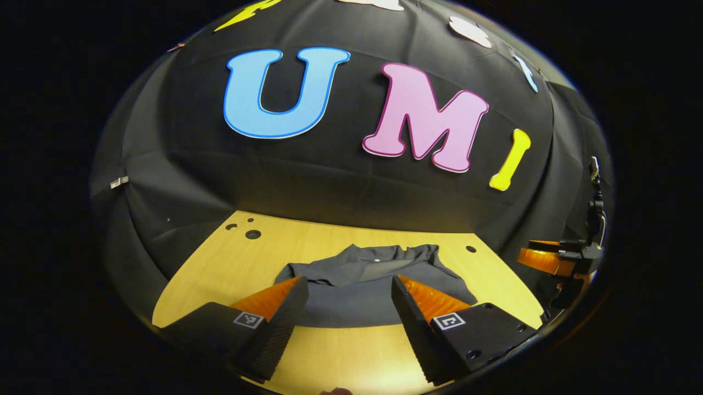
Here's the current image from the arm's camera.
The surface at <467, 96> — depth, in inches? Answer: 11.2
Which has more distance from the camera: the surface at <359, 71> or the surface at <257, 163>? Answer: surface at <257, 163>
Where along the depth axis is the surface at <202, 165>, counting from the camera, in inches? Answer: 16.4
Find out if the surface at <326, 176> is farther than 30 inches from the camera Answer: no
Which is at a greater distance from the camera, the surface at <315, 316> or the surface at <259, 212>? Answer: surface at <259, 212>
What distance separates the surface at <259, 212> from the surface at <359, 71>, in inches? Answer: 23.3
